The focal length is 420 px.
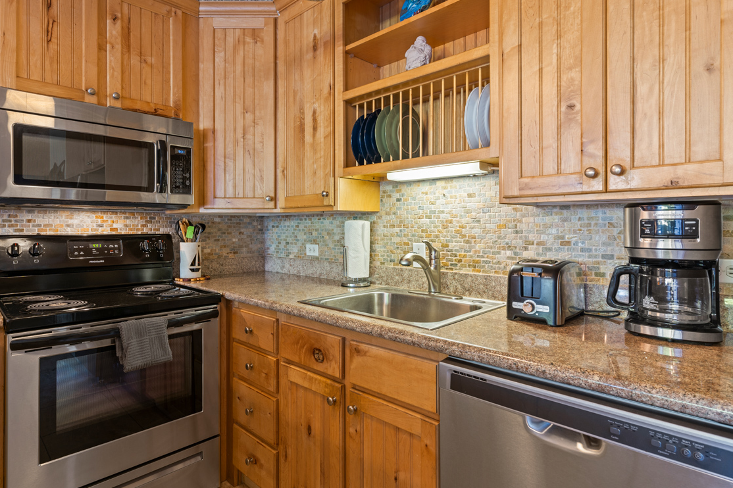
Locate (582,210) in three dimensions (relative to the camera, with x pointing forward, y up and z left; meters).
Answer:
(1.52, 0.12, -0.77)

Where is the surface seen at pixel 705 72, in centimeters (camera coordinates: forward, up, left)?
(104, 42, -83)

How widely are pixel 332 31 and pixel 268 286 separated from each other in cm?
131

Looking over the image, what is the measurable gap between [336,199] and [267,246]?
108cm

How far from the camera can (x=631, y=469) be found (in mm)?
872

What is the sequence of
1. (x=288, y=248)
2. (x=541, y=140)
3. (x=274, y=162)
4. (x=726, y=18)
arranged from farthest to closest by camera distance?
(x=288, y=248)
(x=274, y=162)
(x=541, y=140)
(x=726, y=18)

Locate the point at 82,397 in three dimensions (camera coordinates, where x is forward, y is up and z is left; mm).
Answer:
(1597, -592, 1097)

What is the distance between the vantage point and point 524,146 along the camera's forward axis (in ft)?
4.45

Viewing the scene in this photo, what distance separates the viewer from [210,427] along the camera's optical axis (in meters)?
1.97

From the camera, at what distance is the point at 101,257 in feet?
6.93

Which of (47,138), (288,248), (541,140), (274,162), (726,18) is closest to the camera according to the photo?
(726,18)

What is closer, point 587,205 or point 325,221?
point 587,205

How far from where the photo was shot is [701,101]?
1.05 m

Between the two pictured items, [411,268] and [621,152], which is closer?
[621,152]

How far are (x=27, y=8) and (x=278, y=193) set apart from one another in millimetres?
1333

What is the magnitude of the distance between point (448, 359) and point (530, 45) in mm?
1006

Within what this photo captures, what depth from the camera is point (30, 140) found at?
5.51 feet

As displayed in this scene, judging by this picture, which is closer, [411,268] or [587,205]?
[587,205]

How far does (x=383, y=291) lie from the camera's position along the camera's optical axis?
201cm

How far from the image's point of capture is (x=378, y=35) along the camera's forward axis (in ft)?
5.96

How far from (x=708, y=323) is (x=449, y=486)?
813 mm

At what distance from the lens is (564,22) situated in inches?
49.5

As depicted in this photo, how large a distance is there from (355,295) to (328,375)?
486 mm
